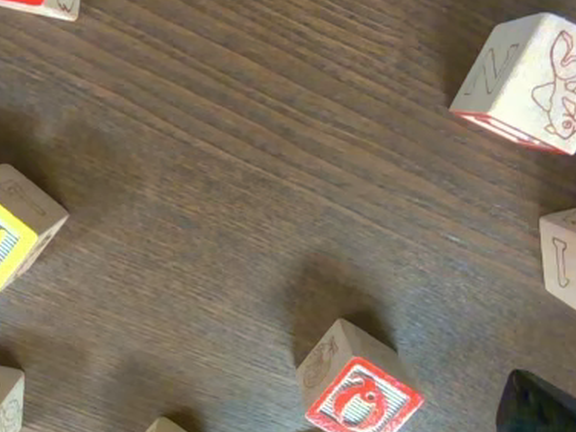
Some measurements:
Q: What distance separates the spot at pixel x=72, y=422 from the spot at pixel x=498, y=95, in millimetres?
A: roughly 202 millimeters
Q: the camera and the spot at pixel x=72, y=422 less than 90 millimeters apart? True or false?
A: false
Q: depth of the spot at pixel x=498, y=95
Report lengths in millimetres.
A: roughly 152 millimeters
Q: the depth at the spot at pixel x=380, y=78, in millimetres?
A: roughly 179 millimeters
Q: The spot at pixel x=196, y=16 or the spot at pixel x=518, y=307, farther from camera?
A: the spot at pixel x=518, y=307
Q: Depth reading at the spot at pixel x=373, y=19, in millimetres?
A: roughly 174 millimeters
